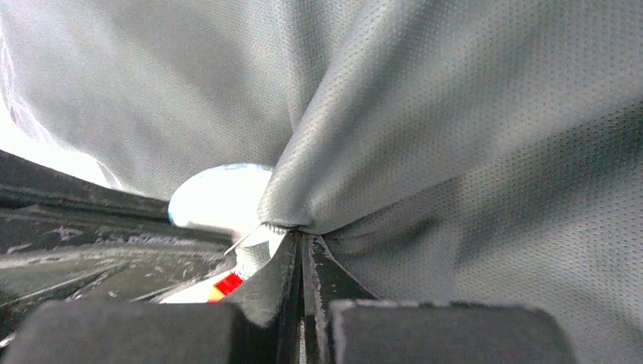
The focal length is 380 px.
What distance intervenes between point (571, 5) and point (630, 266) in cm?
7.0

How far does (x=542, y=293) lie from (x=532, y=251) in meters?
0.014

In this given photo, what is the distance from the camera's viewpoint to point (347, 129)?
0.112 metres

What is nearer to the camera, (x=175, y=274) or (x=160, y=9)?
(x=175, y=274)

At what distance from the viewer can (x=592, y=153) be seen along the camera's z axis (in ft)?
0.331

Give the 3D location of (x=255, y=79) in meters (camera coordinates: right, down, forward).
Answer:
(-0.028, -0.042, 0.157)

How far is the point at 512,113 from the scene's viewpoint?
105 millimetres

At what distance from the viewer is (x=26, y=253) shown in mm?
90

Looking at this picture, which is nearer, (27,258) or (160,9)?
(27,258)

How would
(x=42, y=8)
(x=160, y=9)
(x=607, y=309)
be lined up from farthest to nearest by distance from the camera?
1. (x=42, y=8)
2. (x=160, y=9)
3. (x=607, y=309)

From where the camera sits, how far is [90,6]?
0.191m

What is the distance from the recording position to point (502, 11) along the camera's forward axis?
9.7 centimetres

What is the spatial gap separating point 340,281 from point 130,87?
0.157 m

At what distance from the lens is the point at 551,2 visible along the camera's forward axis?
0.312ft

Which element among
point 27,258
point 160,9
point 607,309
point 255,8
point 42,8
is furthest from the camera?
point 42,8

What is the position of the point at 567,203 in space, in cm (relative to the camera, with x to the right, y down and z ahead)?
(6.8, 0.6, 10.8)

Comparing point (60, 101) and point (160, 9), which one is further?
point (60, 101)

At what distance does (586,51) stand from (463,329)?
0.092m

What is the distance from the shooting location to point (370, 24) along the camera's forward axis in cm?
9.7

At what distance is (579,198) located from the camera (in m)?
0.106

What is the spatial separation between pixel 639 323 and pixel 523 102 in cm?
7.0

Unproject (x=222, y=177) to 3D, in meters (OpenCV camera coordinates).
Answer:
(-0.031, -0.001, 0.118)

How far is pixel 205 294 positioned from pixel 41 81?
16.4 cm
